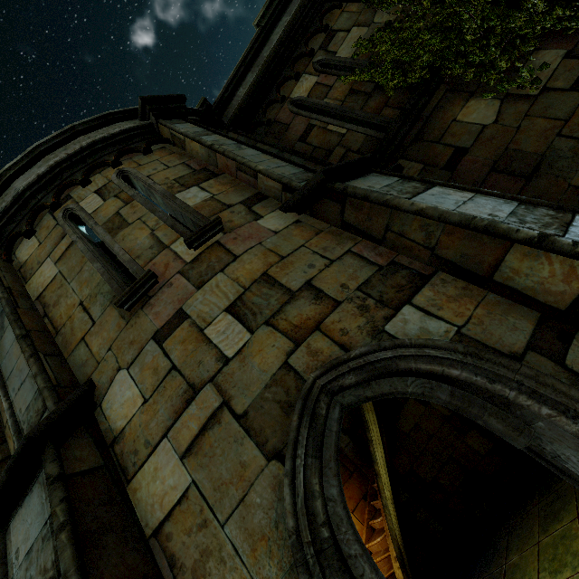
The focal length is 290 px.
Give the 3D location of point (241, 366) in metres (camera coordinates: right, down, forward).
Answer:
(-0.41, 0.66, 2.47)

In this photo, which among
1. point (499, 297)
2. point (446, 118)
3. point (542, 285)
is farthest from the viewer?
point (446, 118)

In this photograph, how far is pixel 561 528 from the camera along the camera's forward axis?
576 centimetres

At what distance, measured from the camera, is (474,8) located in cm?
453

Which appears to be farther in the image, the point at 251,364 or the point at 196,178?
the point at 196,178

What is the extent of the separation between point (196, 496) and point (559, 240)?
3172mm

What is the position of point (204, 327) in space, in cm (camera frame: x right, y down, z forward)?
(-83, 36, 281)

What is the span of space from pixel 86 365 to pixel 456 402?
3637 mm

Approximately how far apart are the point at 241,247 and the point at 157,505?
248cm

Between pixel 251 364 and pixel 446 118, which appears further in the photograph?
pixel 446 118

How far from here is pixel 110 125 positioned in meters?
5.52

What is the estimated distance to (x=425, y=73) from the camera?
4.74 metres

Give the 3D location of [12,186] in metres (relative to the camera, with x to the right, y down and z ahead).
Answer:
(-4.71, -1.74, 4.91)

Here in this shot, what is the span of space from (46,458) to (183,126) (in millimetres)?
5352

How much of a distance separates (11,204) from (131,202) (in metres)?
2.21

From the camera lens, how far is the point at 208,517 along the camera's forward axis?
2053 millimetres

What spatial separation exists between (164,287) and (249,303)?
112 cm

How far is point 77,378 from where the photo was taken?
319 centimetres

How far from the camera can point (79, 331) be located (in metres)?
3.44

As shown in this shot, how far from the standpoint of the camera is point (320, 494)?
5.97 ft

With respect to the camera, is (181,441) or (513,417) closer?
(513,417)

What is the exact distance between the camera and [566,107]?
12.3 ft

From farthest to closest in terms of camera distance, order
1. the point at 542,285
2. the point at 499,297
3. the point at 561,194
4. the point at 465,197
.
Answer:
the point at 561,194, the point at 465,197, the point at 499,297, the point at 542,285
